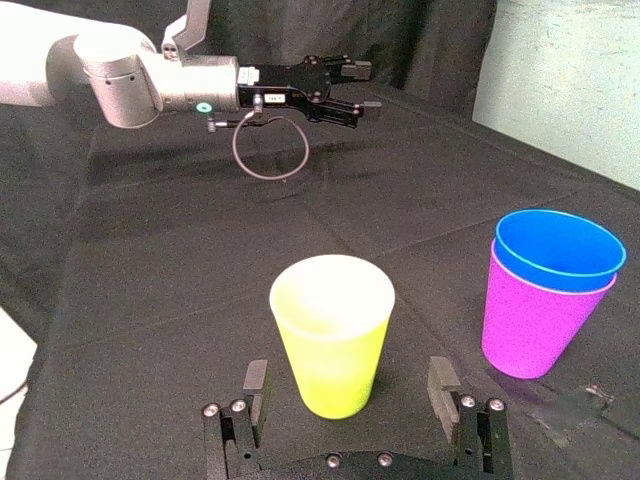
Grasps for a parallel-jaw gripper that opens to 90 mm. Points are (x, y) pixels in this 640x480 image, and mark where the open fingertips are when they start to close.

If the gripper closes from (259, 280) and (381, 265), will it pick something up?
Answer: No

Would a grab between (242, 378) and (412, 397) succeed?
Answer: No

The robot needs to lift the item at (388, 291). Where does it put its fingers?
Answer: [[257, 332], [411, 328]]

